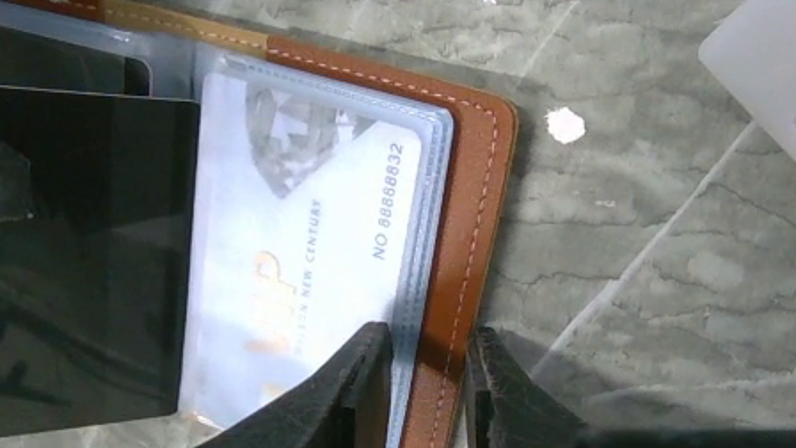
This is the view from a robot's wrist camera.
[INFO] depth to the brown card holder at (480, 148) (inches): 5
